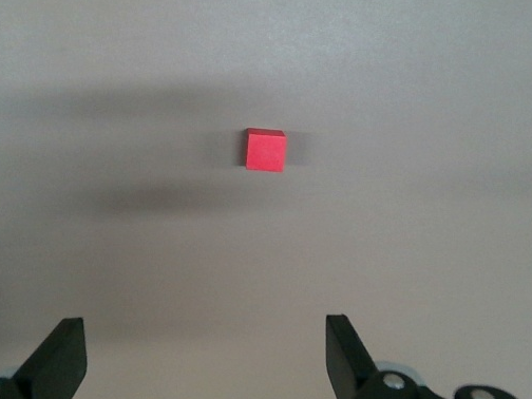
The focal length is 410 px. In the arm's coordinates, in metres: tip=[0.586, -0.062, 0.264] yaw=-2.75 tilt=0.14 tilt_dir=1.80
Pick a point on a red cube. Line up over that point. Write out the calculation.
Red cube: at (267, 144)
Where the gripper would land: (225, 167)
Error right in the image: about 0.041 m
Error up in the image: about 0.029 m
Image right, in the arm's axes = (cos(yaw), sin(yaw)) = (cos(-2.75), sin(-2.75)) = (-0.924, -0.382)
Image up, in the arm's axes = (-sin(yaw), cos(yaw)) = (0.382, -0.924)
Move = error right * image right + error up * image up = 0.041 * (-0.924, -0.382) + 0.029 * (0.382, -0.924) = (-0.027, -0.042) m
Goal = tip + move = (0.586, -0.062) + (-0.027, -0.042) = (0.559, -0.104) m
Length of the move = sqrt((-0.027)^2 + (-0.042)^2) = 0.050 m
Already lined up (within 0.02 m)? 0.050 >= 0.02, so no
